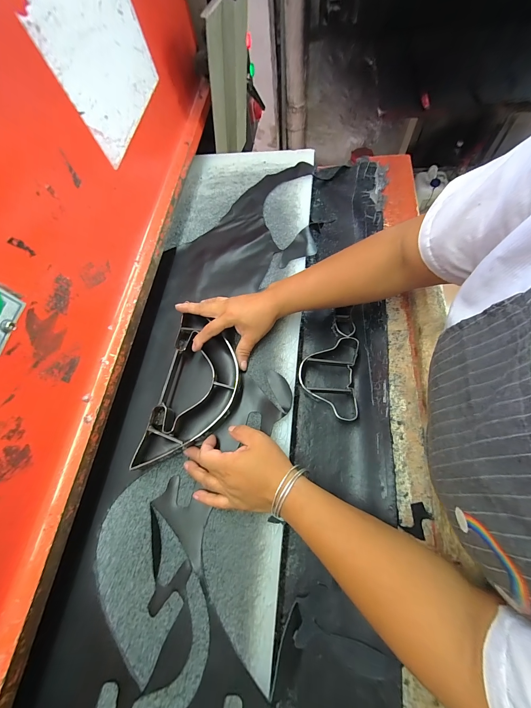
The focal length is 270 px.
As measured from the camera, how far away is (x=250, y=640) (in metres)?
0.31

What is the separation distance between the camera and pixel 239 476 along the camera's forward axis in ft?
1.06

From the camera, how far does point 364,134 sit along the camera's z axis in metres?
1.65

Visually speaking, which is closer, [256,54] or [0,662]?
[0,662]

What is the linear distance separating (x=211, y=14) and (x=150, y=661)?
3.123 feet

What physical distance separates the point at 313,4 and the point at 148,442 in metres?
1.79

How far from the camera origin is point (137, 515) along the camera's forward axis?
370 millimetres

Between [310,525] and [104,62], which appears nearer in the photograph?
[310,525]

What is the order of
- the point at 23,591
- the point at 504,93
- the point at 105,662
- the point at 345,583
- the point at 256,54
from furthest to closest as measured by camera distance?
the point at 256,54
the point at 504,93
the point at 105,662
the point at 23,591
the point at 345,583

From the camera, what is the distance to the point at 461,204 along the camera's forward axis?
0.892 ft

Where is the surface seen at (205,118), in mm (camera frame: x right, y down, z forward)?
(-135, -523, 587)

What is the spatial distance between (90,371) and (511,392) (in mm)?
449

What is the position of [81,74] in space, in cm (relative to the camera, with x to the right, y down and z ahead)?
(-22.0, -33.4, 31.4)

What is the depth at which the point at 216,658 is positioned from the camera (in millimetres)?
304

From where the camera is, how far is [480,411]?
0.21 m

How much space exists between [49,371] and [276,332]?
1.023ft

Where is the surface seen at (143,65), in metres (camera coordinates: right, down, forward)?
(-0.196, -0.461, 0.421)

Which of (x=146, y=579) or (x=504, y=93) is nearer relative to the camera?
(x=146, y=579)

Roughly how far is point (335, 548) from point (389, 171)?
0.70 m

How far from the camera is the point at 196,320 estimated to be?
46.0 centimetres

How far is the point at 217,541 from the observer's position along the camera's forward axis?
1.144 feet

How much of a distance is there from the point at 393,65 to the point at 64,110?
1421mm

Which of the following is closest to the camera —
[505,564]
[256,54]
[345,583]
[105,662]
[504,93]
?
[505,564]
